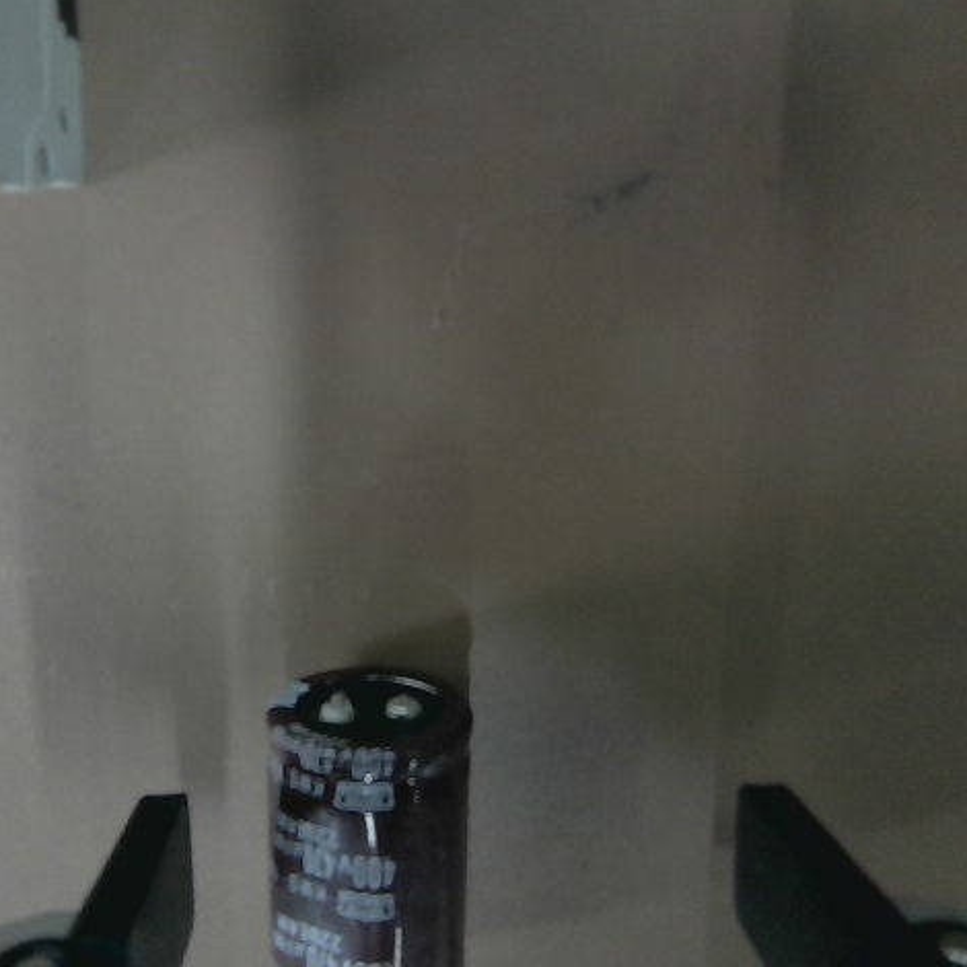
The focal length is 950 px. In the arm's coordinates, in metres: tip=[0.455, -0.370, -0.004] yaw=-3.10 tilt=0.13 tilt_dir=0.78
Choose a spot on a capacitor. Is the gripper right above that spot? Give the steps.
Capacitor: pixel (367, 824)
Where the gripper would land: (455, 818)
Offset right in the image ~ -0.011 m
Offset up in the image ~ 0.016 m
Image right, in the arm's axes = (cos(yaw), sin(yaw)) = (cos(-3.10), sin(-3.10)) = (-0.999, -0.042)
Image up, in the arm's axes = (-sin(yaw), cos(yaw)) = (0.042, -0.999)
Move = offset right * image right + offset up * image up = -0.011 * (-0.999, -0.042) + 0.016 * (0.042, -0.999) = (0.012, -0.016) m
New position = tip + move = (0.455, -0.370) + (0.012, -0.016) = (0.467, -0.386) m
Distance to move = sqrt(0.012**2 + (-0.016)**2) = 0.02000 m
Lined up (within 0.02 m)? 0.02000 >= 0.02, so no
